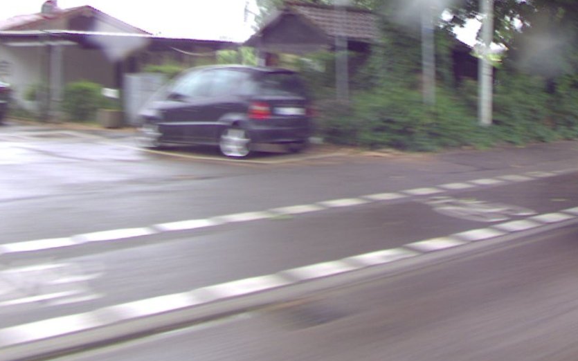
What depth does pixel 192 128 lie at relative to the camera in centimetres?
1254

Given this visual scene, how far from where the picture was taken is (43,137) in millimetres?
13441

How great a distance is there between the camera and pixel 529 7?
1858 centimetres

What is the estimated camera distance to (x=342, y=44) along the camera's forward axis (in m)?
16.1

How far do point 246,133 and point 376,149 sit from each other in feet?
7.38

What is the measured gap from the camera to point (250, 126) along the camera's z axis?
11.5m

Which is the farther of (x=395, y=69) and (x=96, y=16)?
(x=96, y=16)

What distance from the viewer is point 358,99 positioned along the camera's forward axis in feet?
43.0

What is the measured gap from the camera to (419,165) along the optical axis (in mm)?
10210

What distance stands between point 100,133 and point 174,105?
9.24 ft

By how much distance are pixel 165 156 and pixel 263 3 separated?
20522 mm

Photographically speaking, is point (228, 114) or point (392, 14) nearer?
point (228, 114)

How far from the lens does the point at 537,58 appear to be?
16.2 metres

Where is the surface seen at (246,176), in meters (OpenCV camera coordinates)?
(-0.53, -0.06, 8.76)

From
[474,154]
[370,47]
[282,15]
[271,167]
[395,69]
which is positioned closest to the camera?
[271,167]

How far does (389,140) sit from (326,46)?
178 inches

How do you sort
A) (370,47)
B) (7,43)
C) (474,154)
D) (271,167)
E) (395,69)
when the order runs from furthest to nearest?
(7,43) → (370,47) → (395,69) → (474,154) → (271,167)

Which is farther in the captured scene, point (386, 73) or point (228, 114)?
point (386, 73)

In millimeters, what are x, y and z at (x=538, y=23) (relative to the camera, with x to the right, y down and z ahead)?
(5949, -3589, 15903)

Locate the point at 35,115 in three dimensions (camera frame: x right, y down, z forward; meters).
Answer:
(-7.43, -1.85, 20.34)

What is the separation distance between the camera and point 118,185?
7.95 m

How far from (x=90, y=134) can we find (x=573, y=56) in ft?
37.2

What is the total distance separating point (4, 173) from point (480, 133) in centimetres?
860
